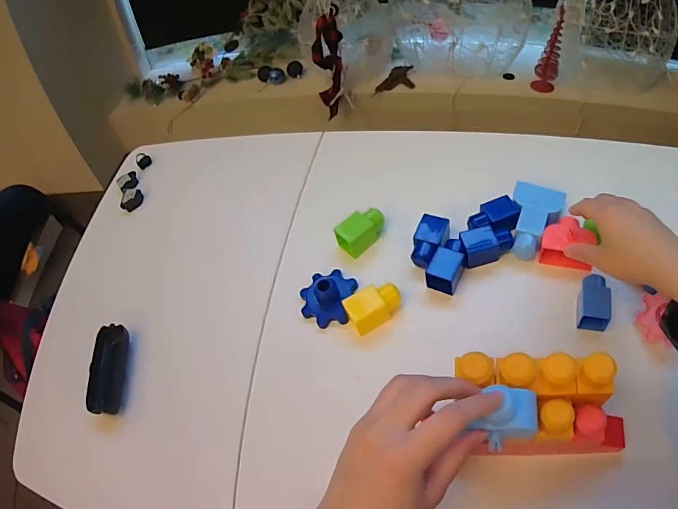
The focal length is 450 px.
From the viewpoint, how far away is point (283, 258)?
21.66 inches

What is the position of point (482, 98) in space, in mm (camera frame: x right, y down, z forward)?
(403, -467, 1239)

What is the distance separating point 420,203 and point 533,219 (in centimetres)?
13.7

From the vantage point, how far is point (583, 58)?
110.0 centimetres

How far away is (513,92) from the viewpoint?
1218 millimetres

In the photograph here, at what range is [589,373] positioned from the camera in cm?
28.6

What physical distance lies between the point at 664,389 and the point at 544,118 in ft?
3.467

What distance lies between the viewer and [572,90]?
1.160 m

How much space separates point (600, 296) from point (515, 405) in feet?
0.636

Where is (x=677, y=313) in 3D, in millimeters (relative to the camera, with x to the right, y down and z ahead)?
(252, 46, 269)

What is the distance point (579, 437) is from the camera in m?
0.299

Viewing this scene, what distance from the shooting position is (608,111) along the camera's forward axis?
1.147m

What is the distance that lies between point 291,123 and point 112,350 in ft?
3.247

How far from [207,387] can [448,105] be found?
42.35 inches

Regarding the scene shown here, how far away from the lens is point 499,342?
42.6cm

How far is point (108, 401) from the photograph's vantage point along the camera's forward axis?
0.471m

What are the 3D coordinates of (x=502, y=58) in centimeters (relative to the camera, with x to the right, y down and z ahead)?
(45.3, -59.3, 120.3)
